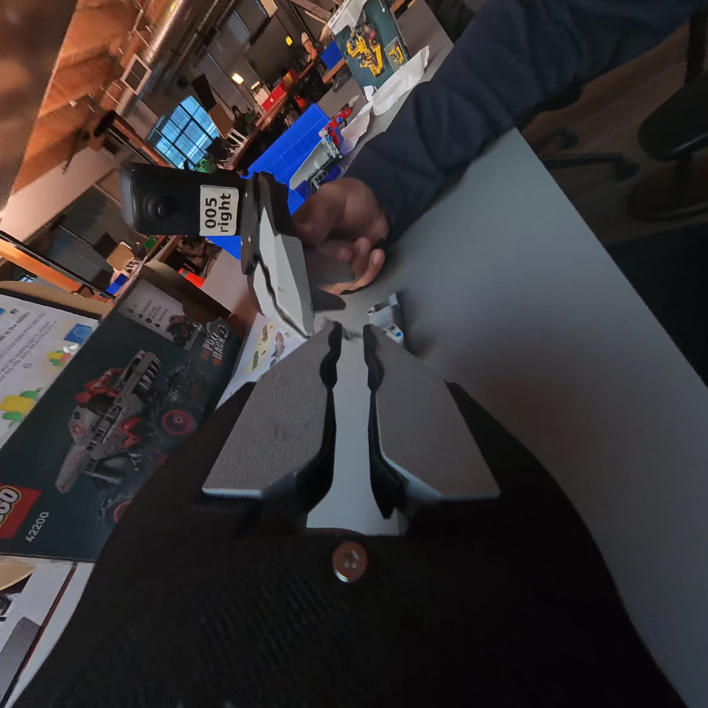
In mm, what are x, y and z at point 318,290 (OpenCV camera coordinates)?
(-27, -48, 228)

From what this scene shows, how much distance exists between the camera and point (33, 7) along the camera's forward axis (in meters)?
2.846

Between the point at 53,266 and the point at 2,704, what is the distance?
6.941ft

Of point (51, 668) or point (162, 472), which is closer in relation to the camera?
point (51, 668)

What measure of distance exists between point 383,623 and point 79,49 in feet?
22.899

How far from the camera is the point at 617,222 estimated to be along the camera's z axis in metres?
0.945

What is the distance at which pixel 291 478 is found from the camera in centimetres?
6.7

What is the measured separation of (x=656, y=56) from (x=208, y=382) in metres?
2.051

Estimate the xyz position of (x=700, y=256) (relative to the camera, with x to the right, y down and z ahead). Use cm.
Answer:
(30.3, -8.5, 26.0)

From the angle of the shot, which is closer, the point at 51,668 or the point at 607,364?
the point at 51,668

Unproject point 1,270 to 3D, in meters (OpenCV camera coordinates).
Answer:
(-5.077, -1.209, 4.280)

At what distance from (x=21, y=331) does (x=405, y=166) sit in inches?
19.63

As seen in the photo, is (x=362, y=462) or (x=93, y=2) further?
(x=93, y=2)

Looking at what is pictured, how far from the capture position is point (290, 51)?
4.913m

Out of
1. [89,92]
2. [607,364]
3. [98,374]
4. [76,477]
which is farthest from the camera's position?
[89,92]

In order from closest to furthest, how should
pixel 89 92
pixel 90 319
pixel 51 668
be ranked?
pixel 51 668, pixel 90 319, pixel 89 92

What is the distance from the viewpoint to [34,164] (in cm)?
462.5

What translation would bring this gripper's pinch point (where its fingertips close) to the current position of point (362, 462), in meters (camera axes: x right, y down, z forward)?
(0.006, 0.084, 0.037)

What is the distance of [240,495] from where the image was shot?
0.064 meters

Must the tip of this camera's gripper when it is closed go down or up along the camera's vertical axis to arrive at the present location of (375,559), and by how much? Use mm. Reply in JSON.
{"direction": "down", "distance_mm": 50}

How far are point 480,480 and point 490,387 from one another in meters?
0.108

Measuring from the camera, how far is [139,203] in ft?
0.663

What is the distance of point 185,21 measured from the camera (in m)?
4.757

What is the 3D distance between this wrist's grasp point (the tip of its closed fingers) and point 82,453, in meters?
0.251

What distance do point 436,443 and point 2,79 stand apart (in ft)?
18.905

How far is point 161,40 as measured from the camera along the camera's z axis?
4825mm

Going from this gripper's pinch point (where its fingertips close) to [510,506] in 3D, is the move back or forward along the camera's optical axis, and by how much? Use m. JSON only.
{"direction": "back", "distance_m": 0.091}
